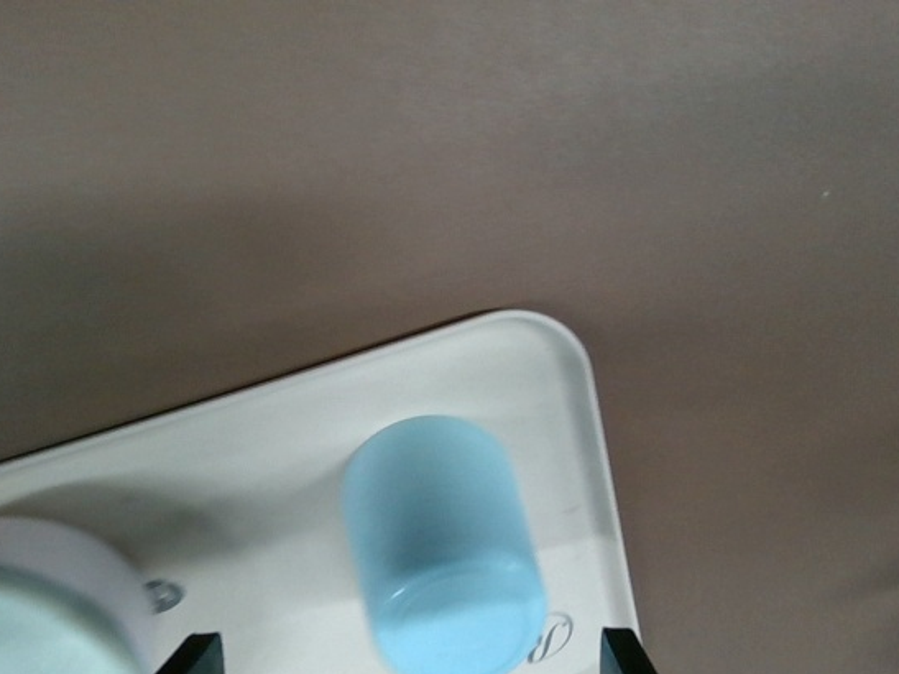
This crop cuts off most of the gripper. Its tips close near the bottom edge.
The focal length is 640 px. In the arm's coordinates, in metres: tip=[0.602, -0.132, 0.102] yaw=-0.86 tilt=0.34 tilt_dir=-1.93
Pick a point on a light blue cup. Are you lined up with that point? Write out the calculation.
Light blue cup: pixel (434, 508)
Spot straight below the gripper: (403, 569)
Error right in the picture ~ 0.013 m
Error up in the picture ~ 0.007 m
Picture right, in the arm's axes = (cos(yaw), sin(yaw)) = (cos(-0.86), sin(-0.86)) = (0.652, -0.758)
Picture up, in the arm's axes = (-sin(yaw), cos(yaw)) = (0.758, 0.652)
Move = error right * picture right + error up * picture up = 0.013 * (0.652, -0.758) + 0.007 * (0.758, 0.652) = (0.014, -0.005) m
Goal = tip + move = (0.602, -0.132) + (0.014, -0.005) = (0.616, -0.137) m
Distance to move = sqrt(0.014**2 + (-0.005)**2) = 0.015 m
Lined up (within 0.02 m)? 0.015 < 0.02, so yes
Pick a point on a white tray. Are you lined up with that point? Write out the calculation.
White tray: pixel (214, 492)
Spot straight below the gripper: (403, 569)
Error right in the picture ~ -0.070 m
Error up in the picture ~ -0.010 m (as if seen from straight overhead; perspective puts the point's pixel above the landing spot)
Picture right, in the arm's axes = (cos(yaw), sin(yaw)) = (cos(-0.86), sin(-0.86)) = (0.652, -0.758)
Picture up, in the arm's axes = (-sin(yaw), cos(yaw)) = (0.758, 0.652)
Move = error right * picture right + error up * picture up = -0.070 * (0.652, -0.758) + (-0.010) * (0.758, 0.652) = (-0.053, 0.047) m
Goal = tip + move = (0.602, -0.132) + (-0.053, 0.047) = (0.549, -0.085) m
Distance to move = sqrt((-0.053)**2 + 0.047**2) = 0.071 m
Lined up (within 0.02 m)? 0.071 >= 0.02, so no
